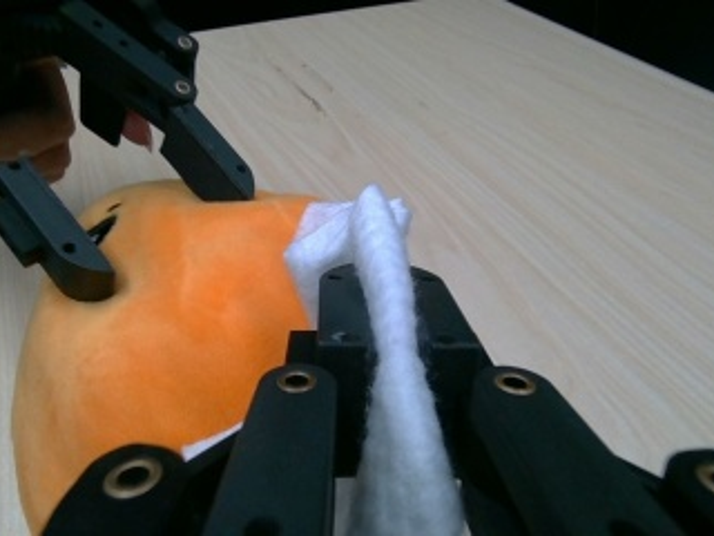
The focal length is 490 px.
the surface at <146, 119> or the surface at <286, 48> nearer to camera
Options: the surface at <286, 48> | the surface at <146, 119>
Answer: the surface at <146, 119>
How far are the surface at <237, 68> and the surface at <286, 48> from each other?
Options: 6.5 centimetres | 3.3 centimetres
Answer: 6.5 centimetres
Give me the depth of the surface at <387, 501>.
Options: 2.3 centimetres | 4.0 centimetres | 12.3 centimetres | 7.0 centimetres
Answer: 7.0 centimetres
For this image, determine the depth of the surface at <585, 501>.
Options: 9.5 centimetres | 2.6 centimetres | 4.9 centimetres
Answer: 4.9 centimetres
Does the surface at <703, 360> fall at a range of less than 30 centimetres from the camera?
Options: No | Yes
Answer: Yes
